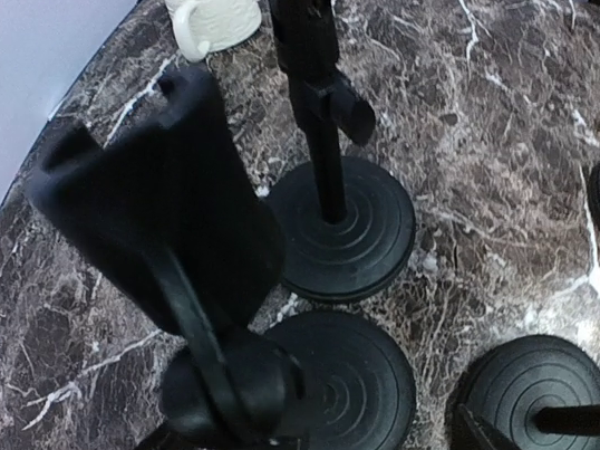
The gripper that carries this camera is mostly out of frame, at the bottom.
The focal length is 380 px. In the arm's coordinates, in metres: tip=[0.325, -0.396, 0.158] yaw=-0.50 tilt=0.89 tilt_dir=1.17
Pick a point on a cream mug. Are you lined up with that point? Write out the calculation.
Cream mug: pixel (210, 0)
Spot straight below the gripper: (347, 423)
Gap right in the image ≈ -0.114 m
Gap up in the image ≈ 0.364 m
Image right, in the arm's axes = (cos(yaw), sin(yaw)) = (cos(-0.50), sin(-0.50)) = (0.878, -0.479)
Image up, in the arm's axes = (-sin(yaw), cos(yaw)) = (0.479, 0.878)
Move = gap right × image right + gap up × image up = -0.114 × (0.878, -0.479) + 0.364 × (0.479, 0.878) = (0.074, 0.374) m
Target = tip + move = (0.325, -0.396) + (0.074, 0.374) = (0.399, -0.022) m
Distance to move = √(0.074² + 0.374²) = 0.381 m
Lined up (within 0.02 m)? 0.381 ≥ 0.02, so no
